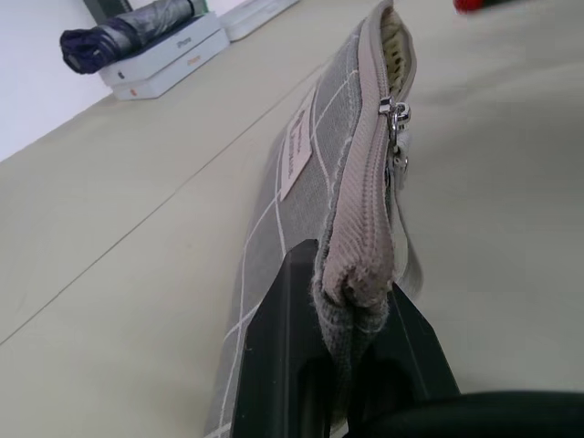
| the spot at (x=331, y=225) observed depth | 2.7 inches |
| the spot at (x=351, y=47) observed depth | 5.3 inches |
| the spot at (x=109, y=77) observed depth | 19.5 inches |
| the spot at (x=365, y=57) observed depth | 4.8 inches |
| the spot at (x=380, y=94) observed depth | 4.2 inches |
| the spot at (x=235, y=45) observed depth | 22.2 inches |
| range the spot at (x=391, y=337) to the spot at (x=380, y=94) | 2.9 inches |
